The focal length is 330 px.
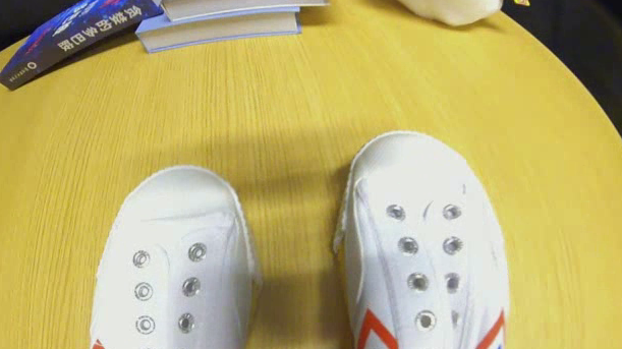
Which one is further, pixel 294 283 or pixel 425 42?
pixel 425 42

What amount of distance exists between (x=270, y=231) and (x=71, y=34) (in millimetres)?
356

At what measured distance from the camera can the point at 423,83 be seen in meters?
0.27

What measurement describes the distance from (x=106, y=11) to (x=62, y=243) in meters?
0.29

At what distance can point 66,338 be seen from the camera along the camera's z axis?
0.15m

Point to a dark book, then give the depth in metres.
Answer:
(83, 26), 0.289 metres

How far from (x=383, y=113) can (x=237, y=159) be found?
0.381 feet

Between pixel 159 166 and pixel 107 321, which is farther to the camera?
pixel 159 166

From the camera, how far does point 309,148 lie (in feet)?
0.76

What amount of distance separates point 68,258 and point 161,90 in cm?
19.0

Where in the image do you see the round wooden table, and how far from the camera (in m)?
(287, 101), 0.260 m

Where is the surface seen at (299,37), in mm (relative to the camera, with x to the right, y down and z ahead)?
(-1, -161, 315)

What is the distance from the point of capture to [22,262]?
18.2 centimetres

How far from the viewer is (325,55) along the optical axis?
0.29 meters

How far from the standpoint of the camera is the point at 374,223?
0.512ft

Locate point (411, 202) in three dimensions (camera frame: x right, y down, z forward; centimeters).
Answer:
(5.1, 1.4, 16.3)

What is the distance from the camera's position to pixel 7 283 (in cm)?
17.0

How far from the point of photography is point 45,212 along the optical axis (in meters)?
0.21

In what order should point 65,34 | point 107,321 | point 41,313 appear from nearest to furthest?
1. point 107,321
2. point 41,313
3. point 65,34
